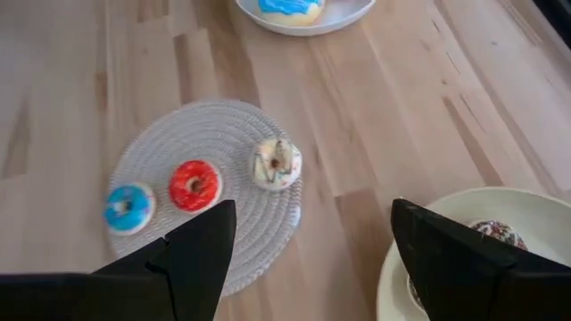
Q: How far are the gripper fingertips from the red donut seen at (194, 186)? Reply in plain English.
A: The red donut seen at (194, 186) sits 0.176 meters from the gripper's fingertips.
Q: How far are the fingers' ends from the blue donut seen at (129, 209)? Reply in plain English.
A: From the fingertips, the distance to the blue donut seen at (129, 209) comes to 0.218 meters.
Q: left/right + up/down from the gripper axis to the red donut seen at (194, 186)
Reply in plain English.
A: To line the gripper up with the red donut seen at (194, 186) in its own frame, it should move 0.096 meters to the left and 0.055 meters down.
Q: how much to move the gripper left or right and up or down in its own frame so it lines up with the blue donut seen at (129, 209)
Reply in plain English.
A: The sideways and vertical offset from the gripper's axis to the blue donut seen at (129, 209) is 0.156 meters to the left and 0.076 meters down.
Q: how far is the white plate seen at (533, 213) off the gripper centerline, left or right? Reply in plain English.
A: The arm's lateral step to align the jaws with the white plate seen at (533, 213) is 0.175 meters to the right.
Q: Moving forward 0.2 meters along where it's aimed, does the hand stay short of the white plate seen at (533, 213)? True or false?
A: false
